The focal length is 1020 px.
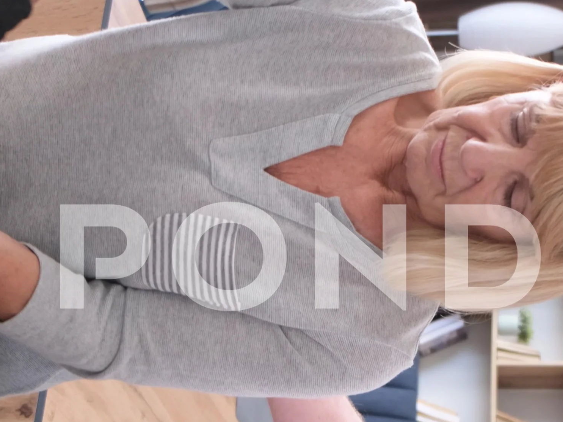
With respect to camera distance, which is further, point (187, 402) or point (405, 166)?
point (187, 402)

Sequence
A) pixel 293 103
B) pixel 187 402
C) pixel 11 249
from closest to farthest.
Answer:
pixel 11 249 < pixel 293 103 < pixel 187 402

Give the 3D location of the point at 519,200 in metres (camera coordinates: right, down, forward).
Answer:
(0.27, -0.01, 1.14)

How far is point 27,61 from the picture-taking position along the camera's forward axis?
1.15 metres

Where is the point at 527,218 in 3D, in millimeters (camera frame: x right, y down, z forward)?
(279, 9, 1144)

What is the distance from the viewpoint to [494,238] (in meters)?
1.18

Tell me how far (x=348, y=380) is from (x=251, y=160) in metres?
0.27

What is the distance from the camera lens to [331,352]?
3.72 feet

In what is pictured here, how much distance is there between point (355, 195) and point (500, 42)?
2447mm

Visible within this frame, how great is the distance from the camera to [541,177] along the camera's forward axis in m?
1.11

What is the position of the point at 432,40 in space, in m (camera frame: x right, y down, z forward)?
(0.57, -0.64, 3.83)

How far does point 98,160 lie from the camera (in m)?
1.08

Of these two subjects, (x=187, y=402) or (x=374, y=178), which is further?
(x=187, y=402)

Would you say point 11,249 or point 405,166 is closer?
point 11,249

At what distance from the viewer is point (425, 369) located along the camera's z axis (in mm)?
3503

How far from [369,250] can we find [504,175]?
0.17 metres

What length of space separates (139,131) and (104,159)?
47 mm

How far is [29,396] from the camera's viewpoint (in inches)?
55.3

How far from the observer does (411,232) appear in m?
1.17

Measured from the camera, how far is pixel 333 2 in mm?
1139

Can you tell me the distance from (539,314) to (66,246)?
8.57 feet

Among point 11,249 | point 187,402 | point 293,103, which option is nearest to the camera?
point 11,249

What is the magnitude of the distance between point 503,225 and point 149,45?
438 mm
